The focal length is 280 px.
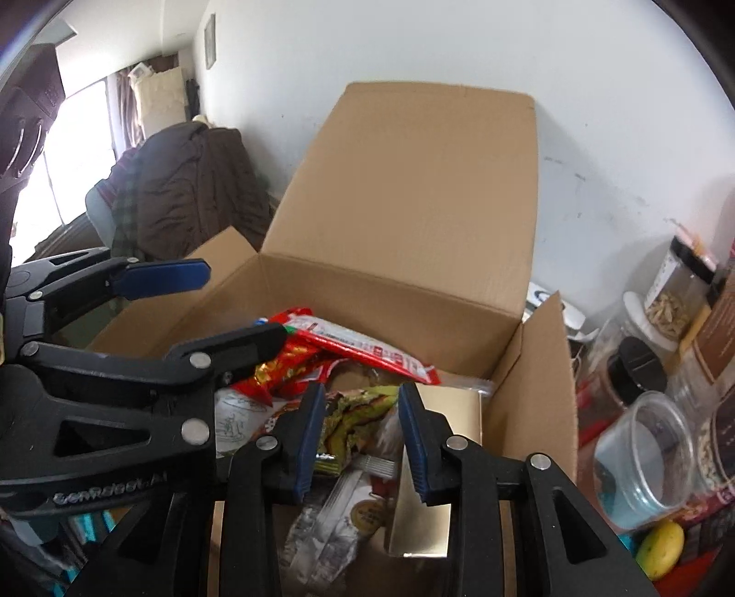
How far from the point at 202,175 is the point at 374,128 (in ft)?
1.715

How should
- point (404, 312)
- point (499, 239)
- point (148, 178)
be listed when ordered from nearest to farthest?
point (499, 239) < point (404, 312) < point (148, 178)

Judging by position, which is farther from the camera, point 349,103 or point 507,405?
point 349,103

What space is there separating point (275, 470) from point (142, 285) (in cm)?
11.5

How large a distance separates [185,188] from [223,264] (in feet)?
1.627

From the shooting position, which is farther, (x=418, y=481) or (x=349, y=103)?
(x=349, y=103)

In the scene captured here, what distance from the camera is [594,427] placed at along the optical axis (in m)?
0.153

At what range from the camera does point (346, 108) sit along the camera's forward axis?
0.258m

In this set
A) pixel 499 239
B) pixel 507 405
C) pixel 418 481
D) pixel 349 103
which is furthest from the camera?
pixel 349 103

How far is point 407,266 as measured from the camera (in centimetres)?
20.9

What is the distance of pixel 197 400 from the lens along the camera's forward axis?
2.58 inches

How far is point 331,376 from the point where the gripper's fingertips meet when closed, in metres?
0.080

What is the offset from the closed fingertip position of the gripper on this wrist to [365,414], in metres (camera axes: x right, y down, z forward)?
(0.000, 0.026, 0.038)

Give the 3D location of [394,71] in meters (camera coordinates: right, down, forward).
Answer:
(0.049, -0.372, 0.314)

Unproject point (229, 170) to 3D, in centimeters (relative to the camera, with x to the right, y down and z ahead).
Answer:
(-33.5, -36.1, 58.9)

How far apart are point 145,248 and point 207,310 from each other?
19.40 inches

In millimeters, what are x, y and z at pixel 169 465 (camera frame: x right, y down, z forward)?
(-45, 35, 47)

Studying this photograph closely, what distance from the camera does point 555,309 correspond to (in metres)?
0.141

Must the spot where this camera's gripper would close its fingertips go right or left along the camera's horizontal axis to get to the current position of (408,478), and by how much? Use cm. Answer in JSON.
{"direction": "right", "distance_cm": 2.1}

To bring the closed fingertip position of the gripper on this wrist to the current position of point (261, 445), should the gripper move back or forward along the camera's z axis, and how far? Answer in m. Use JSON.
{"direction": "back", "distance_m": 0.057}

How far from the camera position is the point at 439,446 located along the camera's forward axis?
0.075m

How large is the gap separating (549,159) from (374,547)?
1.216ft

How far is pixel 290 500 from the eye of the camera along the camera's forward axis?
0.204 ft

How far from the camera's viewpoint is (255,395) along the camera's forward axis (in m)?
0.178

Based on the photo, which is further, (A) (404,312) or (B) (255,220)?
(B) (255,220)

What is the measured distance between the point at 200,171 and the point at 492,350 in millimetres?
700

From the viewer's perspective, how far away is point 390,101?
24.3 centimetres
